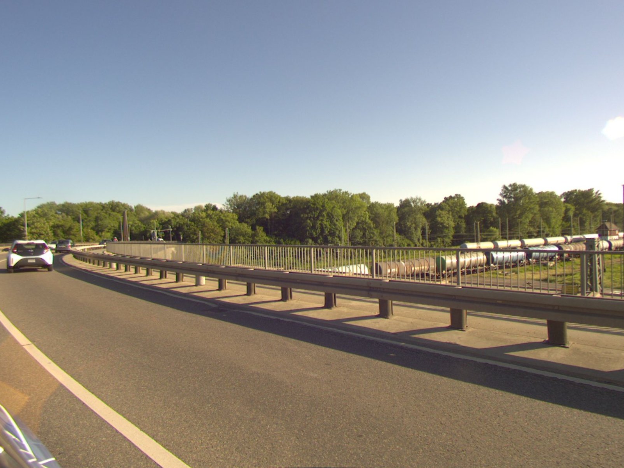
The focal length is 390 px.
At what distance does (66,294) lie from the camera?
10470mm

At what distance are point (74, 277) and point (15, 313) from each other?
8709mm

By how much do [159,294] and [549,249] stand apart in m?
9.22

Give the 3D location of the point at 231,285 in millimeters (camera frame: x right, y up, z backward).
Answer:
(-2251, -1388, -10955)

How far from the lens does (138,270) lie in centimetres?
1545

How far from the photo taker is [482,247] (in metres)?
8.15

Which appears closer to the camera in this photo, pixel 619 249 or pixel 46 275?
pixel 619 249

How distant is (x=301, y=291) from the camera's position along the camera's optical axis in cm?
943

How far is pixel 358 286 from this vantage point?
688cm

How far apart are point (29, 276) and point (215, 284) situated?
9.60 meters

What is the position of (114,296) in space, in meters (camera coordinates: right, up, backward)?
(-4.99, -1.54, -10.04)

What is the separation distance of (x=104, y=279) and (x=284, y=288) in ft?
29.9

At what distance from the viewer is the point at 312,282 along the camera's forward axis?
7580 mm

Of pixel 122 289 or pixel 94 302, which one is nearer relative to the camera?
pixel 94 302

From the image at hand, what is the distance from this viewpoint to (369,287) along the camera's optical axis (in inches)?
260

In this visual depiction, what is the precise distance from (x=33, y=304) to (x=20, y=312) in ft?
3.95

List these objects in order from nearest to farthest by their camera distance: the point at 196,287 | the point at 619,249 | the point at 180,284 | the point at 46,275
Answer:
the point at 619,249, the point at 196,287, the point at 180,284, the point at 46,275

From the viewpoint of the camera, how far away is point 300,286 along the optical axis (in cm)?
779

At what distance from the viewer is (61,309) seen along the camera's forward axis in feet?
26.7

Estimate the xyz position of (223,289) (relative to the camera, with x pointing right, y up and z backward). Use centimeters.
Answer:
(-232, -142, -1032)

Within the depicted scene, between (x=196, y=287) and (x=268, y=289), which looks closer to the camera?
(x=268, y=289)

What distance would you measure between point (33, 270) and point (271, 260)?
13483mm

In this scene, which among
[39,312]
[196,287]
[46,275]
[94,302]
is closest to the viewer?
[39,312]
